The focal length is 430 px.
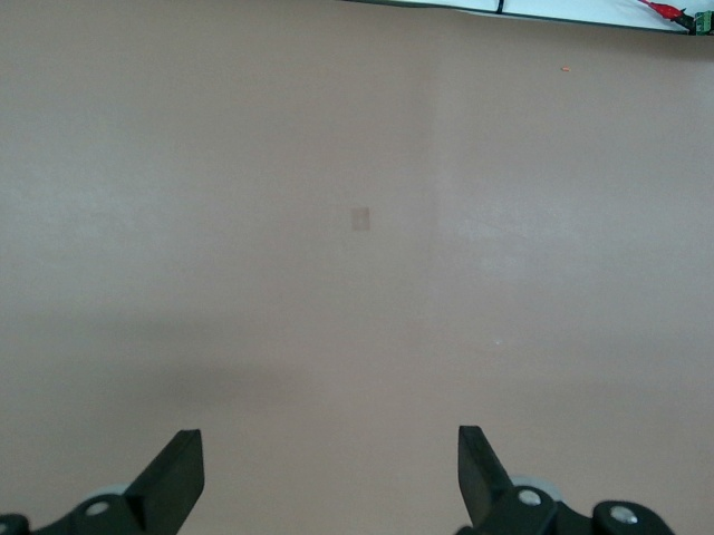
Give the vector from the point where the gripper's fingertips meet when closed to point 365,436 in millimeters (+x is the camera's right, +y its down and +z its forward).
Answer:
(17, 156, 408)

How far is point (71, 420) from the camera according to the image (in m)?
0.553

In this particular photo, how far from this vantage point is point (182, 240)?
0.555 metres

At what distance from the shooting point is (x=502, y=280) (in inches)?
22.66

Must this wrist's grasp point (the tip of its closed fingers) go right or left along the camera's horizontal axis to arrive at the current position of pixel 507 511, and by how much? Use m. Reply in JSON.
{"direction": "right", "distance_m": 0.044}

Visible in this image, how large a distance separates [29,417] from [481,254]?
622 millimetres

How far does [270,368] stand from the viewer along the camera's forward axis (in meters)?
0.565

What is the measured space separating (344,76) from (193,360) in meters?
0.418

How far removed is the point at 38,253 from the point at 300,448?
421mm

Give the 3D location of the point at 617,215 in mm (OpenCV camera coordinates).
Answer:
(348, -77, 580)

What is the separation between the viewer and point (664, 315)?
1.924 feet

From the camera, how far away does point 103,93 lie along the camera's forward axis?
1.792ft

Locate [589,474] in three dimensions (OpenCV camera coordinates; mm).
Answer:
(314, 277, 586)

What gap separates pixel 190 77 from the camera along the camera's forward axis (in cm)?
55.1

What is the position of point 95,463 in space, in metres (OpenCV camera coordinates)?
(-0.344, 0.248, 0.556)

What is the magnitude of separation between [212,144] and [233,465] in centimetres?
42.0

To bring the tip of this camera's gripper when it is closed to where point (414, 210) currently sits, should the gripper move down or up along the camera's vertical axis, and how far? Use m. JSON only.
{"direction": "up", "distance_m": 0.144}

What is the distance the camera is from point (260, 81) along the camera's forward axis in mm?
555

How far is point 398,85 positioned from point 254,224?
0.858ft

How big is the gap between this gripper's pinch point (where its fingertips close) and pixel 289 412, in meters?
0.429

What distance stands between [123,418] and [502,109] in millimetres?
641

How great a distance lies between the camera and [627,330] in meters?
0.585
